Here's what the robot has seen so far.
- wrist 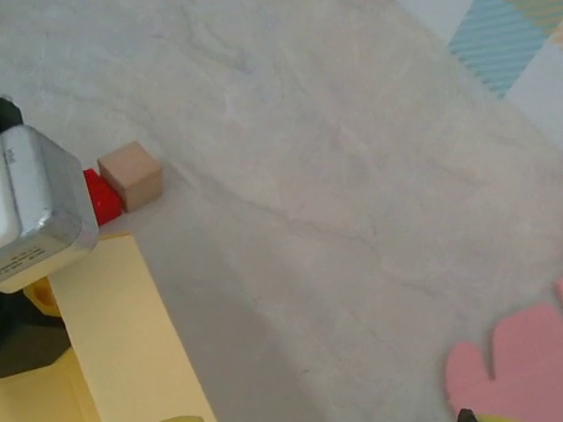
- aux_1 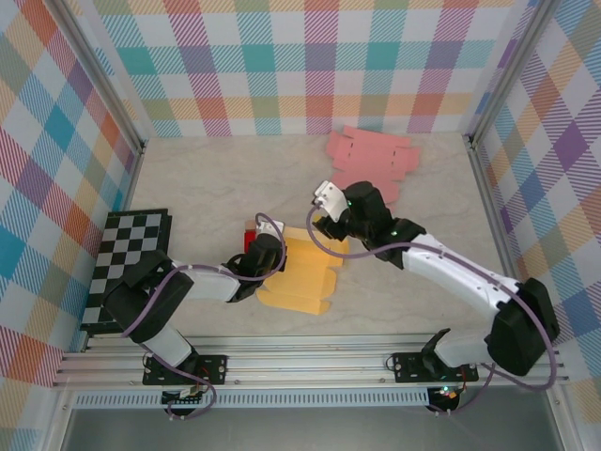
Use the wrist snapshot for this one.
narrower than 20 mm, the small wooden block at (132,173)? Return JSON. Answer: {"value": false}
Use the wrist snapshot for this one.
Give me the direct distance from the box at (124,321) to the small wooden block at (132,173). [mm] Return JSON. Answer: {"value_mm": 154}
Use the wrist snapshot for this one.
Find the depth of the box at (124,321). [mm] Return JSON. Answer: {"value_mm": 193}
